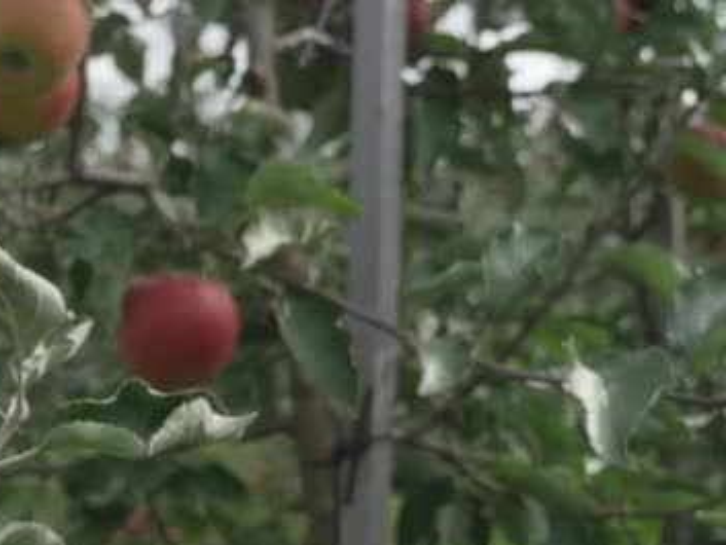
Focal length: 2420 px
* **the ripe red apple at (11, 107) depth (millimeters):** 1396
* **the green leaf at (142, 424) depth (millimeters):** 994
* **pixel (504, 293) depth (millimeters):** 1340
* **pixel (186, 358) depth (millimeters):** 1433
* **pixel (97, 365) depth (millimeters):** 1652
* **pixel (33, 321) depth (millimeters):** 974
